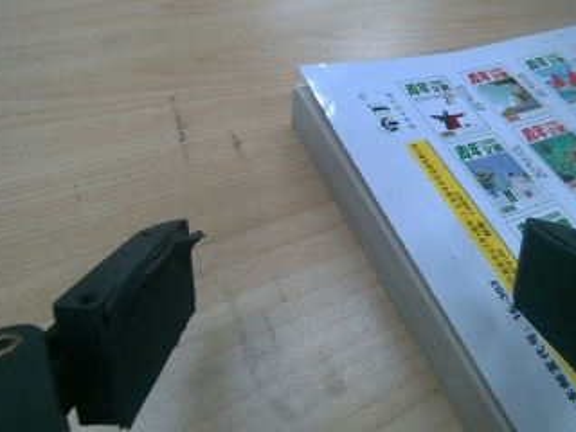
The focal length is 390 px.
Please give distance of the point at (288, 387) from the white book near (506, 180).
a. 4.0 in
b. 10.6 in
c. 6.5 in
a

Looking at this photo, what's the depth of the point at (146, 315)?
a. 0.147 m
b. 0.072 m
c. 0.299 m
b

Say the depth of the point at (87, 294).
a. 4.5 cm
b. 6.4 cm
b

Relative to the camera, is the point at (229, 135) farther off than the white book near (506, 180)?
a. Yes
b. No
a

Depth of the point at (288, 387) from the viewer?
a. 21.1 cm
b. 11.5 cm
b

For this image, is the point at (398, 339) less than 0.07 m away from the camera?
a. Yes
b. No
b

